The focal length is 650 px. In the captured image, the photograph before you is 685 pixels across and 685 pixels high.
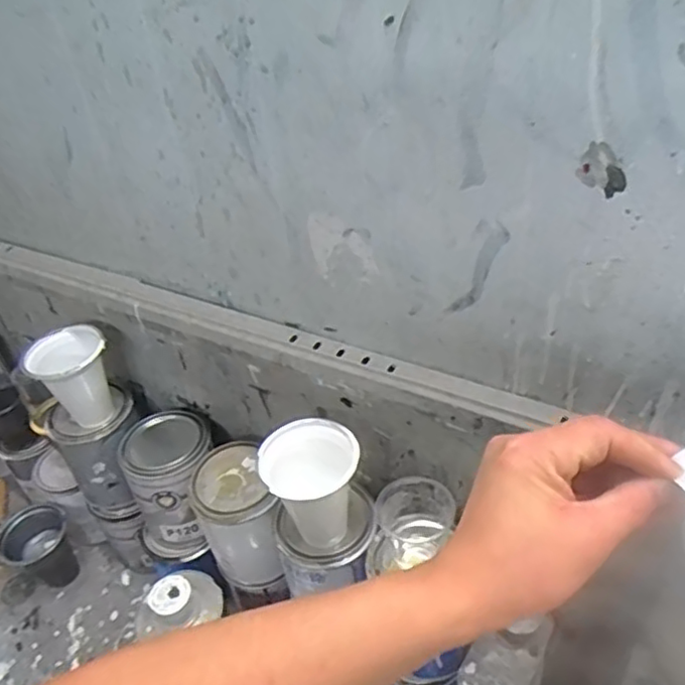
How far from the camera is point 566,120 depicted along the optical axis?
362mm

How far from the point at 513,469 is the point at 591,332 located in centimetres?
16.3

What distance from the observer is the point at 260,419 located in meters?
0.759

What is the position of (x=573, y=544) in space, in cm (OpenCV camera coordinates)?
(11.1, 9.7, 31.1)

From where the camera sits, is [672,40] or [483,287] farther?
[483,287]

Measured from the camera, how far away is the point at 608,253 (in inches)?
15.77

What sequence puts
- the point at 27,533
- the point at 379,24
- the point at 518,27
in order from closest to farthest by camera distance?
the point at 518,27 < the point at 379,24 < the point at 27,533

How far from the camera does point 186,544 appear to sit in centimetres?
80.6

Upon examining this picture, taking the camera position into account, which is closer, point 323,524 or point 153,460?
point 323,524

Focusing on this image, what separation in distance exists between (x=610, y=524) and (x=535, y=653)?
1.241 feet

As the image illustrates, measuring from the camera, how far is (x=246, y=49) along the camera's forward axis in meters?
0.456

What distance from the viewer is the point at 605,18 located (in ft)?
1.058

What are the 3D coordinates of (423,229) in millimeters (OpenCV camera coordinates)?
(58, -81, 459)

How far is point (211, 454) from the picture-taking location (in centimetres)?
75.2

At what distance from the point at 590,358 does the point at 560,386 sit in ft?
0.119

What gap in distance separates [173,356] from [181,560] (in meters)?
0.258

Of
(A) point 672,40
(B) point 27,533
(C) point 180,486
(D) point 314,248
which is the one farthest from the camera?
(B) point 27,533

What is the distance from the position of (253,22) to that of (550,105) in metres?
0.212

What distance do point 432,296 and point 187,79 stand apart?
0.251 metres

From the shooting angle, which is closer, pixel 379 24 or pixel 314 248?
pixel 379 24

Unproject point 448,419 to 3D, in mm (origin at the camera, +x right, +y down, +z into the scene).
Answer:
(86, 63, 523)

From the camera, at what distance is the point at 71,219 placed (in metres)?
0.714

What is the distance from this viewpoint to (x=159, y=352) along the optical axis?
784 mm
